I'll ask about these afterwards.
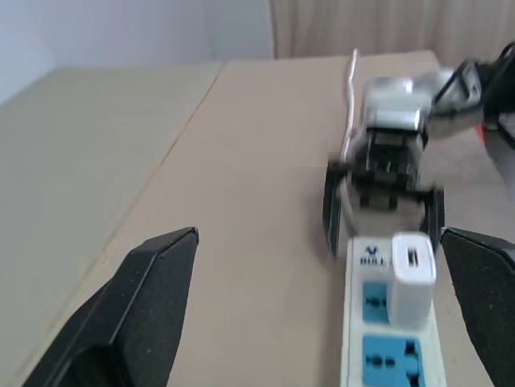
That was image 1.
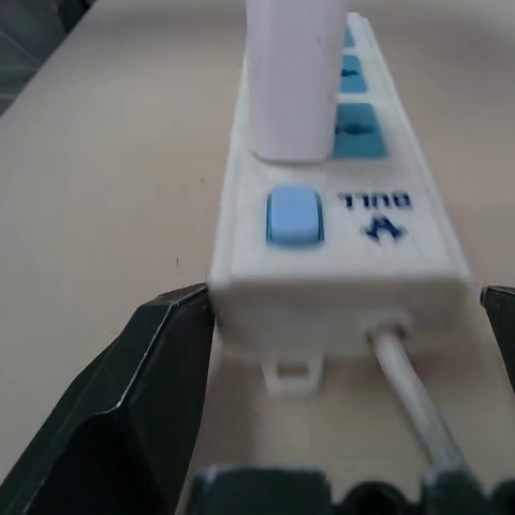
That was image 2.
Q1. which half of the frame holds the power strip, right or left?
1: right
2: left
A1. 1

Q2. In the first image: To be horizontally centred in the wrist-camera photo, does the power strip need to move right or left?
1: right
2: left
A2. 2

